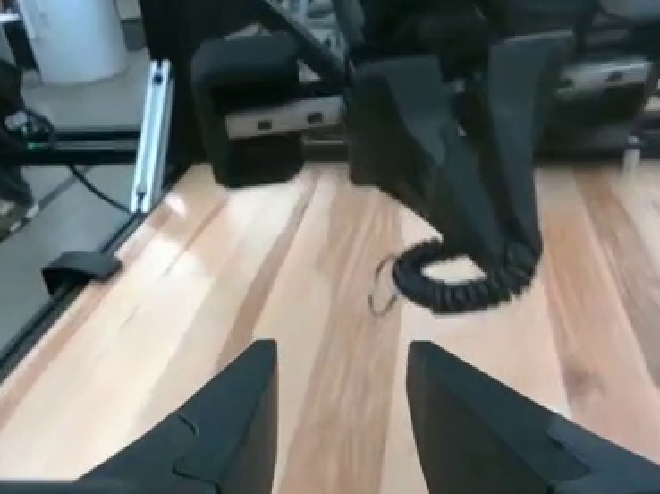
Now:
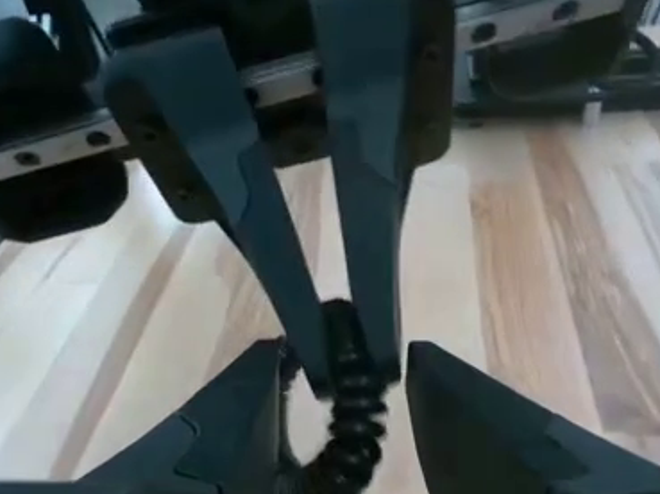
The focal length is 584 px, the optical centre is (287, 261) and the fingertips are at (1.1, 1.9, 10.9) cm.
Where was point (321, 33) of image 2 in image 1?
[491, 65]
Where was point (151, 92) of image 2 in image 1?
[390, 86]
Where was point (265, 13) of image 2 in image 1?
[451, 51]
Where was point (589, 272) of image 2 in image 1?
[637, 281]
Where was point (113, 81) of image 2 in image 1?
[360, 82]
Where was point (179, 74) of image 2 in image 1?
[406, 79]
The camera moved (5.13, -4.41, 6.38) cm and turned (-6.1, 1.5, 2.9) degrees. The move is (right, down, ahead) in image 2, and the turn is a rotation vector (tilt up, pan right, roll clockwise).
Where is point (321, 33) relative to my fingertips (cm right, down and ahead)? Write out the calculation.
In image 1: (491, 65)
Lens distortion: small
Corrected for the turn = (491, 65) rotated by (6.1, -1.5, -2.9) degrees = (470, -15)
Parallax in x = 470 - 321 = 149 px
Pixels from centre = 470 - 287 = 183 px
Depth = (focal length · move right - pixels from centre · move ahead) / parallax = (584 · 5.13 - 183 · 6.38) / 149 = (2995.92 - 1167.54) / 149 = 1828.38 / 149 = 12.3 cm
Right of the camera = (x - centre x) · depth / focal length = (321 - 287) · 12.3 / 584 = 0.7 cm
Down from the camera = (y - centre y) · depth / focal length = (33 - 261) · 12.3 / 584 = -4.8 cm
Offset = (right, down, depth) - fingertips = (0.7, -4.8, 12.3) - (1.1, 1.9, 10.9) = (-0.4, -6.7, 1.4) cm
Would the fingertips close on that exact spot? no
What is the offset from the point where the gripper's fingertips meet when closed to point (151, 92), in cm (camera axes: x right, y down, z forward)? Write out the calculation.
In image 1: (390, 86)
Lens distortion: small
Corrected for the turn = (390, 86) rotated by (6.1, -1.5, -2.9) degrees = (367, 12)
Parallax in x = 367 - 151 = 216 px
Pixels from centre = 367 - 287 = 80 px
Depth = (focal length · move right - pixels from centre · move ahead) / parallax = (584 · 5.13 - 80 · 6.38) / 216 = (2995.92 - 510.4) / 216 = 2485.52 / 216 = 11.5 cm
Right of the camera = (x - centre x) · depth / focal length = (151 - 287) · 11.5 / 584 = -2.7 cm
Down from the camera = (y - centre y) · depth / focal length = (92 - 261) · 11.5 / 584 = -3.3 cm
Offset = (right, down, depth) - fingertips = (-2.7, -3.3, 11.5) - (1.1, 1.9, 10.9) = (-3.8, -5.2, 0.6) cm
Would the fingertips close on that exact spot? no
